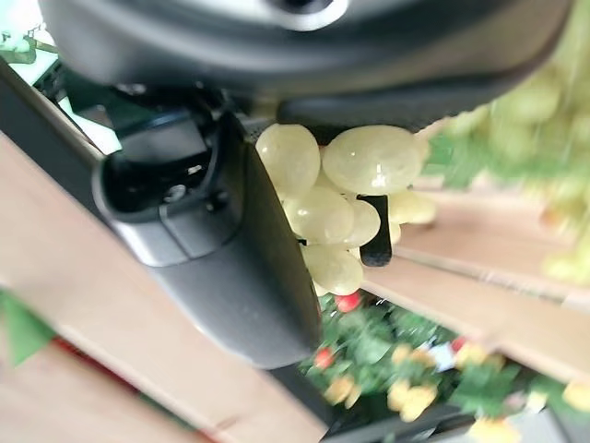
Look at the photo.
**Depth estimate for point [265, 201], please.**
around 0.064 m

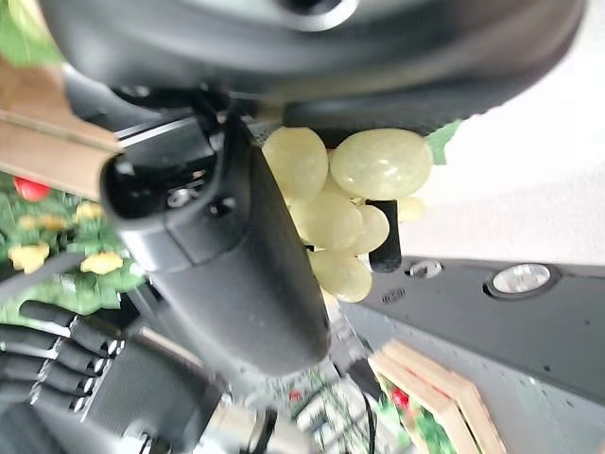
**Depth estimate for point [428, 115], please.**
around 0.062 m

